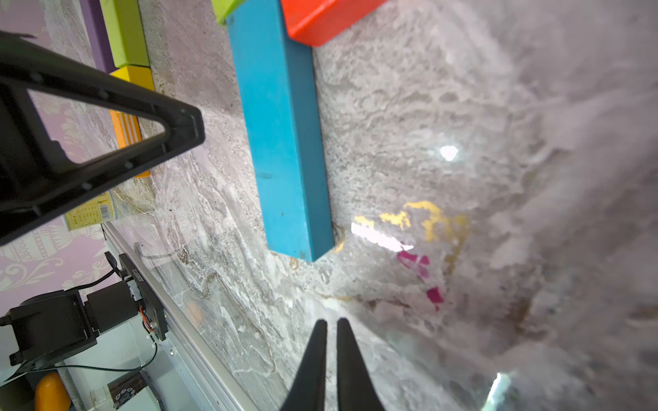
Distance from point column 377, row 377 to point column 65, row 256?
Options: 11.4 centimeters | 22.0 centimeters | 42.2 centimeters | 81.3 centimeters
81.3 centimeters
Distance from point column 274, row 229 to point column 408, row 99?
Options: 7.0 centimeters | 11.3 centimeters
7.0 centimeters
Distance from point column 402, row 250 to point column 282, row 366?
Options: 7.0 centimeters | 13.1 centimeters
13.1 centimeters
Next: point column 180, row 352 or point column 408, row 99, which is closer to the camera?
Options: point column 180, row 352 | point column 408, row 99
point column 408, row 99
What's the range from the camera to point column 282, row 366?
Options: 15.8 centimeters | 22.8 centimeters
15.8 centimeters
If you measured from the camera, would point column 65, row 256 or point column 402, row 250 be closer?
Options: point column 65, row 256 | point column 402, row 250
point column 402, row 250
